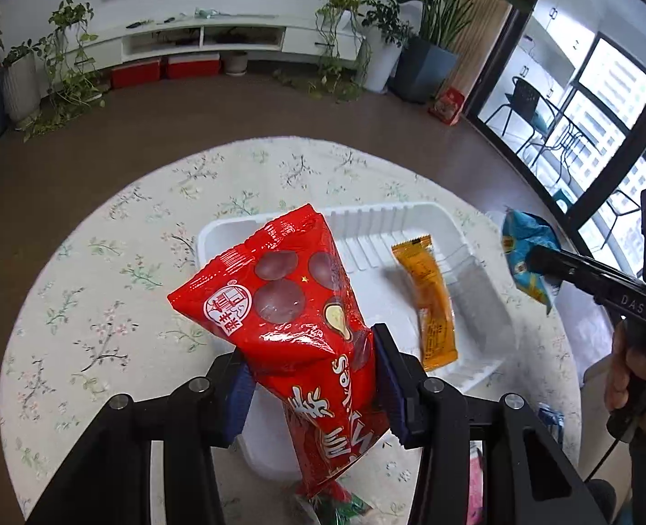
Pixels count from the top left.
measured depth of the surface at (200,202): 11 in
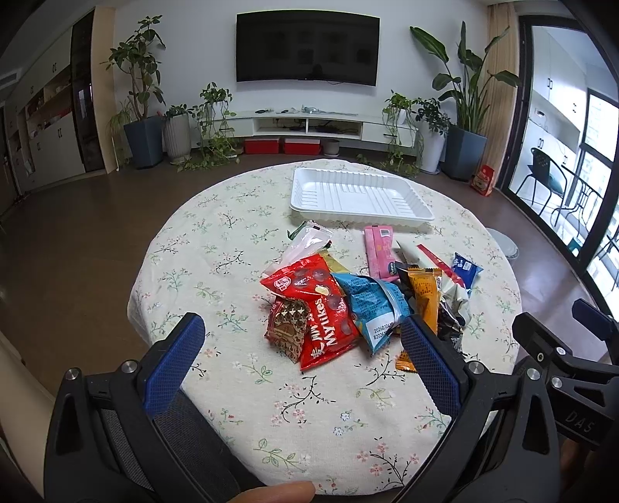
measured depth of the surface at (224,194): 20 in
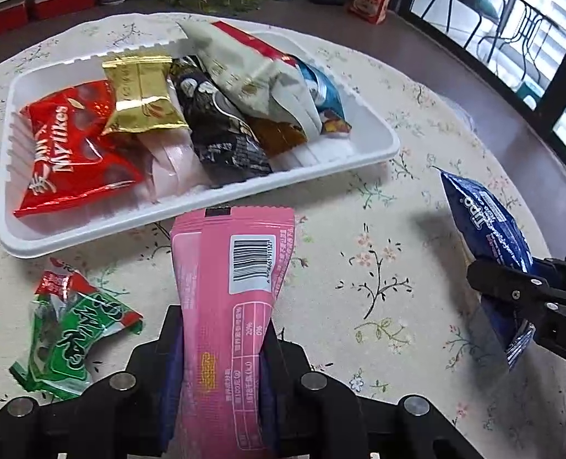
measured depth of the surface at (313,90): 9 in
